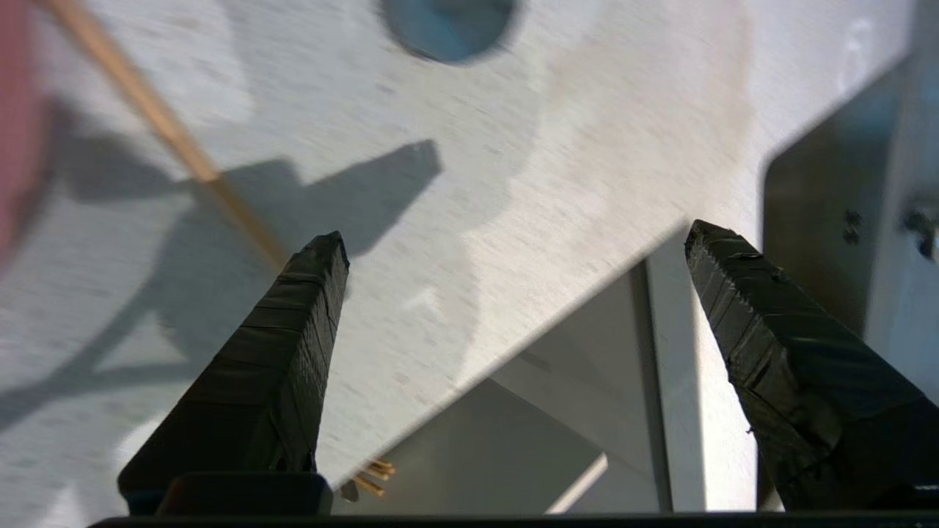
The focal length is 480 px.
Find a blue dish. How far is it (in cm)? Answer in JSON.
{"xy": [447, 26], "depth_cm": 16.7}
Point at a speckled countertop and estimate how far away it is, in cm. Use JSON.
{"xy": [514, 146], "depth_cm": 21.0}
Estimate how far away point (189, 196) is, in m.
0.145
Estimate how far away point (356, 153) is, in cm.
17.0
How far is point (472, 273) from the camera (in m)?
0.214
